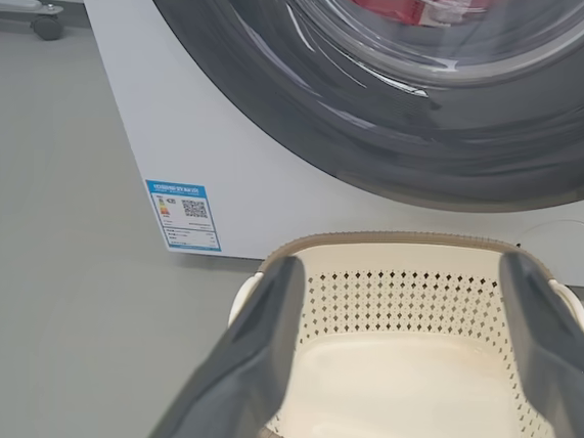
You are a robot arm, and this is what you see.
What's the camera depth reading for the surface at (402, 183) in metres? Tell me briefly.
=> Looks like 0.373 m.
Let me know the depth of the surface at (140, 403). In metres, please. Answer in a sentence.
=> Its depth is about 0.518 m.
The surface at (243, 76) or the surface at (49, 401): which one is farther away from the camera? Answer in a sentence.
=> The surface at (49, 401) is the farther one.
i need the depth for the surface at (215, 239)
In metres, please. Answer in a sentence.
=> The camera is 0.591 m from the surface at (215, 239).
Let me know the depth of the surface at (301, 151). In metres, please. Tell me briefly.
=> Approximately 0.413 m.
